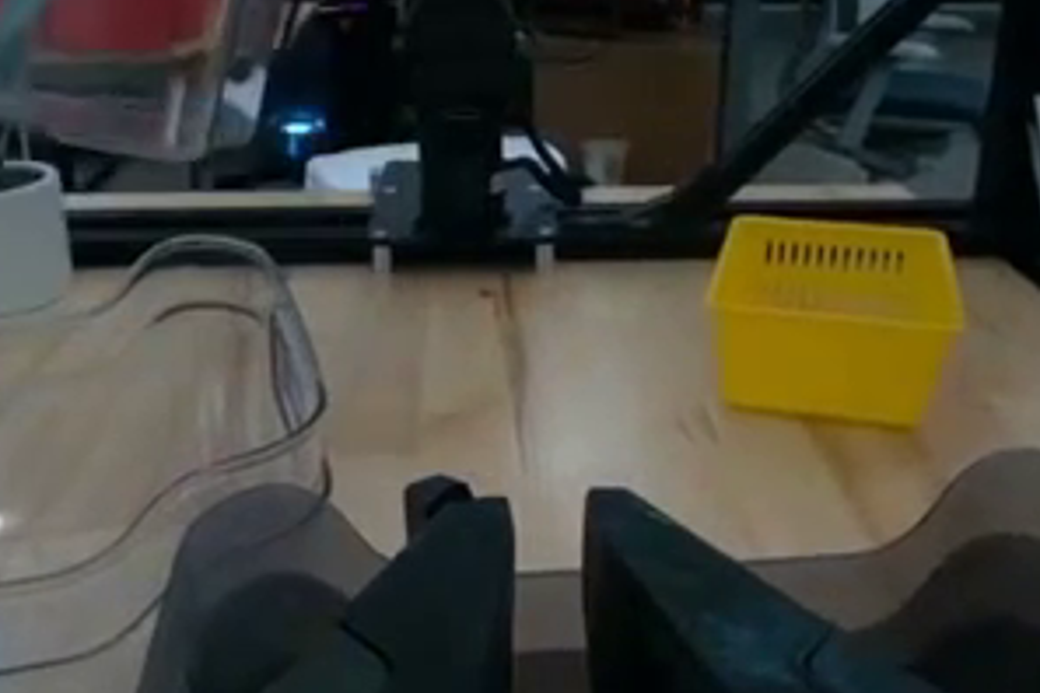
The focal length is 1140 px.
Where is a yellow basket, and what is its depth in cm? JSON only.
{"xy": [821, 278], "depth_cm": 65.8}
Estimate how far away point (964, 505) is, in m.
0.26
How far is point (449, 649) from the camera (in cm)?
7.2
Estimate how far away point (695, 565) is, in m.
0.09
